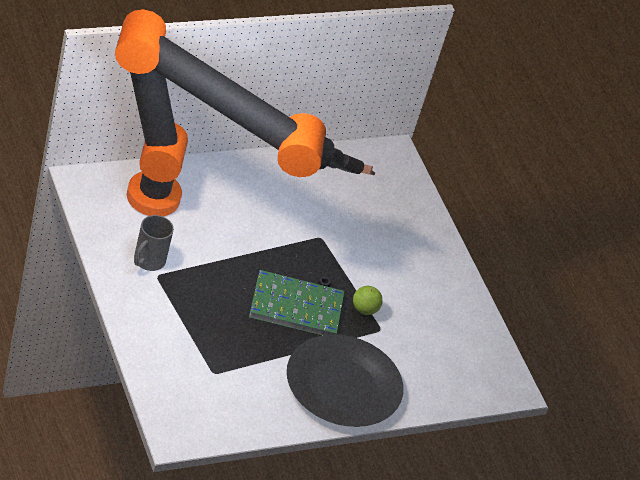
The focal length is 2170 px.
Query: Estimate the distance between the camera and the point at x=359, y=150. (in m) Tell me briefly.
Result: 5.43 m.
Query: Tell me the distance from the camera to the mug at x=153, y=243. (in m) Tell me briefly.
Result: Estimated at 4.93 m.
Query: Please compute the straight-line distance between the point at x=359, y=150 and the plate at x=345, y=380. (in m) Answer in a sentence.
Result: I get 0.77 m.
Query: how far between the mug at x=153, y=243 and the book at x=296, y=304
(in m) Tell me briefly.
Result: Straight line: 0.36 m.
Query: From the camera, how far is the plate at x=345, y=380, in m? Answer in a sentence.
Result: It's roughly 4.88 m from the lens.
Query: What's the depth of the book at x=296, y=304 in this frame, in m? Answer in a sentence.
Result: Its depth is about 4.99 m.
